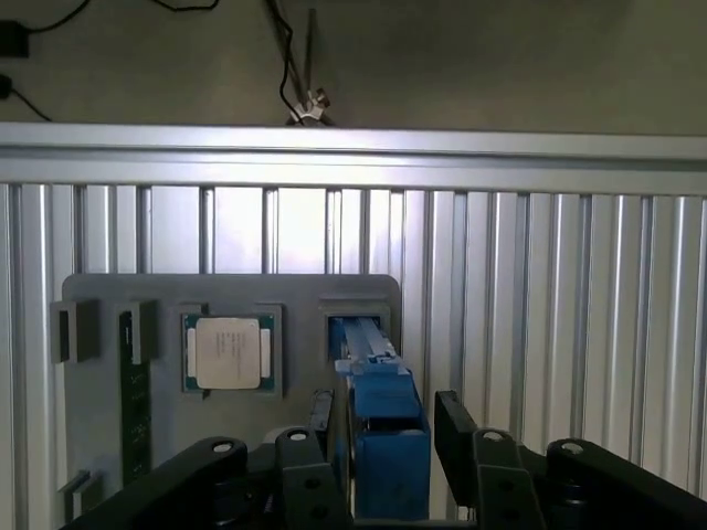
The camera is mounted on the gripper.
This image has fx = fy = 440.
### Estimate how far pixel (507, 56) lies from pixel (657, 268) in the physical scene. Answer in inches.
39.4

### depth of pixel (407, 513)
Answer in inches.
4.4

### What depth would a depth sensor at the camera report for pixel (663, 348)? Answer in inches.
11.0

### Give me the range from the camera to pixel (232, 446). Answer in inches.
3.9

### Need the closer of pixel (331, 221) and pixel (512, 80) to the camera.
pixel (331, 221)

### What's the distance to pixel (507, 56) from the camera position? Answer in inches.
43.1

### What's the straight distance from pixel (232, 446) over to pixel (512, 80)? Answer in inches.
47.5

### What distance separates pixel (663, 348) from pixel (407, 513)? Answer in inches.
9.9

